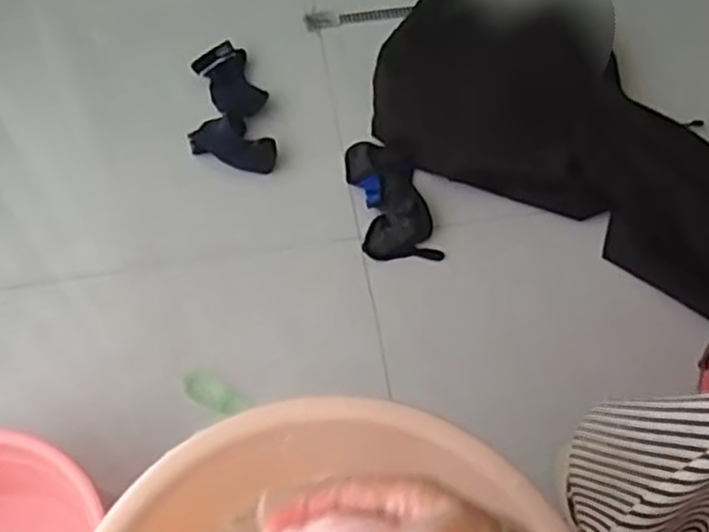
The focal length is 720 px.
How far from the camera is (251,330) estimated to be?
0.954m

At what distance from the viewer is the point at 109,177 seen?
2.231m

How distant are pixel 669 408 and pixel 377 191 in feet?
1.695

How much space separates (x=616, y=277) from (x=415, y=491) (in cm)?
66.5

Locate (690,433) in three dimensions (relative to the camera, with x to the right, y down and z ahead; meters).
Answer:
(0.249, 0.125, 0.532)

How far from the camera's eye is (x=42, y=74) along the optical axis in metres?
2.089

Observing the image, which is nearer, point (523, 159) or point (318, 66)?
point (523, 159)

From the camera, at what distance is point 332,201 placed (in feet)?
3.362

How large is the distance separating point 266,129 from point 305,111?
68 mm

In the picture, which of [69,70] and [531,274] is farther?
[69,70]

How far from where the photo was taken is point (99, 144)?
87.36 inches

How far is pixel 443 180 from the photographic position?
39.92 inches

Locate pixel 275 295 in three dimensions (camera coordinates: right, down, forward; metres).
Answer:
(-0.106, 0.039, 0.972)

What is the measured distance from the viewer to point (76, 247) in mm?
1953

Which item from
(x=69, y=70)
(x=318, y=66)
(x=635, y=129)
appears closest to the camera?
(x=635, y=129)

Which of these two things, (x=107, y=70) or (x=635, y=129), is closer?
(x=635, y=129)

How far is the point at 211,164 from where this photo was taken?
1.061 metres

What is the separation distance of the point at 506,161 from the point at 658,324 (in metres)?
0.297

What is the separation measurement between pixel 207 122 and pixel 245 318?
12.18 inches

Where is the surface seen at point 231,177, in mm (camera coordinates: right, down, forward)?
(-179, -129, 1060)

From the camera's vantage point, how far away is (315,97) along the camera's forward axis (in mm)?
1136

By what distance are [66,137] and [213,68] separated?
1147 millimetres

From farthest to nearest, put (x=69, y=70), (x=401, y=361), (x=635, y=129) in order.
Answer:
(x=69, y=70) > (x=635, y=129) > (x=401, y=361)
